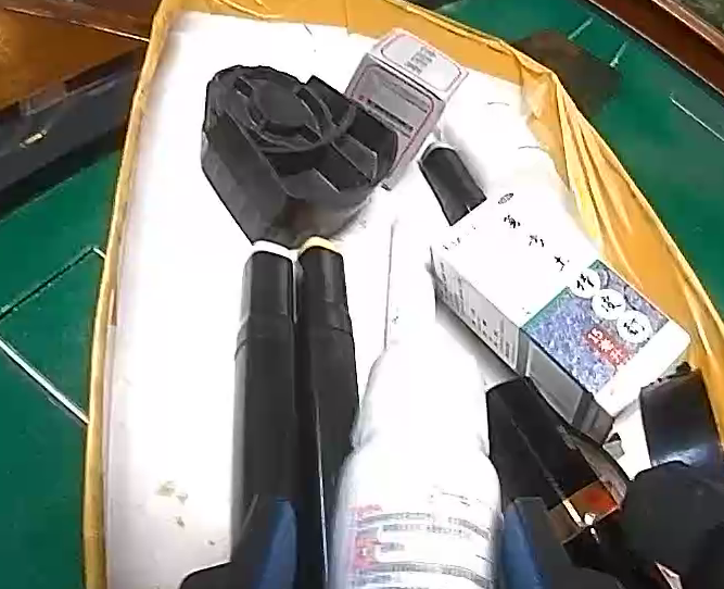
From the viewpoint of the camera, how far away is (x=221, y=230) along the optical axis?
19.8 cm

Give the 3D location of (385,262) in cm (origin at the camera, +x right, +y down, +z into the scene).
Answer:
(0.8, -1.1, 22.1)

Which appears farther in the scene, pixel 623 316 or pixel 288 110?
pixel 288 110

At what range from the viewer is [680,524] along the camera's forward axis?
0.10 metres

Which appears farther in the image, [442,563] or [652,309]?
[652,309]

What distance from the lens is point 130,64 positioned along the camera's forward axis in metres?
0.25

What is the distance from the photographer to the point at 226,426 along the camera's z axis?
0.516 feet

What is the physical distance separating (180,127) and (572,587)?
0.19 meters

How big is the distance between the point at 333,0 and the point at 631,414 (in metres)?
0.20

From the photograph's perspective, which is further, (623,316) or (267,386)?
(623,316)

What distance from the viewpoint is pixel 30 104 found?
0.703ft

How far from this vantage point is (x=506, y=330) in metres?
0.18

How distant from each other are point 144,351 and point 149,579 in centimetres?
5.8

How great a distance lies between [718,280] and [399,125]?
223mm

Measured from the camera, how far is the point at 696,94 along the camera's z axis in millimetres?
624

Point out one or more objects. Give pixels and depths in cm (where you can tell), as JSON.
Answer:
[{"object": "white bottle", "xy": [418, 547], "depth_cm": 10.8}, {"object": "yellow-rimmed tray", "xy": [124, 198]}]

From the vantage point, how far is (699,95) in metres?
0.63

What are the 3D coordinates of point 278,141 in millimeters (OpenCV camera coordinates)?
(-25, -46, 195)
